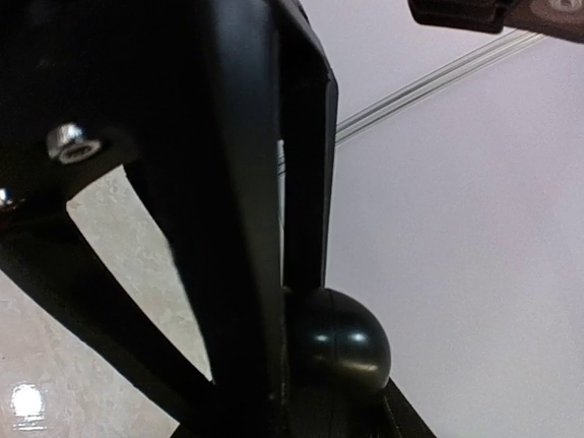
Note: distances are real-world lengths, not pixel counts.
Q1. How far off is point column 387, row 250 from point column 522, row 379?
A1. Around 35cm.

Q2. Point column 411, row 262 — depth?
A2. Around 61cm.

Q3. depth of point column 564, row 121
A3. Around 49cm.

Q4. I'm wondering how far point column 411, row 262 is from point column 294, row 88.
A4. Around 59cm.

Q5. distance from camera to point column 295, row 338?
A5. Around 7cm.

